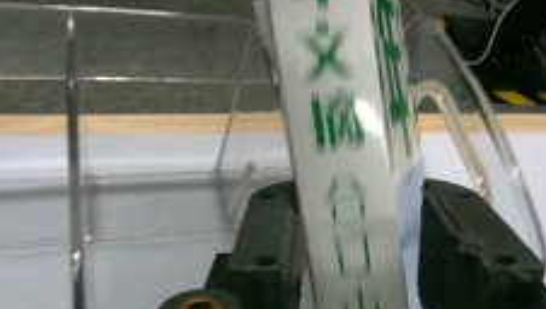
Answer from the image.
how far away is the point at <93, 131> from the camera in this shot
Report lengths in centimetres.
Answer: 34.5 cm
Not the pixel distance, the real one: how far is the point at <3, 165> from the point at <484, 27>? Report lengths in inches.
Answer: 61.6 in
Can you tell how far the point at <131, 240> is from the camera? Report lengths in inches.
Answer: 12.0 in
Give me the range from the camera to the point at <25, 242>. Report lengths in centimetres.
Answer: 29.1 cm
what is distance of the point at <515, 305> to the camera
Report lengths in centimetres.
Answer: 6.9 cm
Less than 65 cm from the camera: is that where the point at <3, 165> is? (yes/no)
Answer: yes
